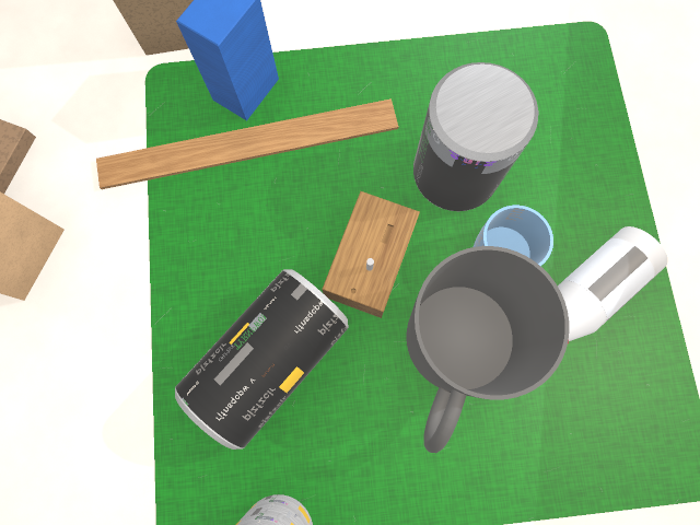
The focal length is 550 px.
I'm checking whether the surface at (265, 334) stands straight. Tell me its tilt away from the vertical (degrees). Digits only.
82
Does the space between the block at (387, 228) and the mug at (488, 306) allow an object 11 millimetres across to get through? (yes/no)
yes
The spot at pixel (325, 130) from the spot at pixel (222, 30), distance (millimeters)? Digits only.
127
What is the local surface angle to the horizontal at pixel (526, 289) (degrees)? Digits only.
87
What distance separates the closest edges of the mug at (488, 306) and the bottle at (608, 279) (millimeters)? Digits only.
5
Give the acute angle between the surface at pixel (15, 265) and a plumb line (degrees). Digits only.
0
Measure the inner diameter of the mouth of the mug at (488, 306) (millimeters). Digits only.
90
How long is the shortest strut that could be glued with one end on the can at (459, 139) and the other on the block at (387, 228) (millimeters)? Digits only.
22
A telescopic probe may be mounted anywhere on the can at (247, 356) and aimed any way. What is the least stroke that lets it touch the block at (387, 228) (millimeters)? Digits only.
5
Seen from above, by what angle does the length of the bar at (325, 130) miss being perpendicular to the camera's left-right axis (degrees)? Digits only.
79
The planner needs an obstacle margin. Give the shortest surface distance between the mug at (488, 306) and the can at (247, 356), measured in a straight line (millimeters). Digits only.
45
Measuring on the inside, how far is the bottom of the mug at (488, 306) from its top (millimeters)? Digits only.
99
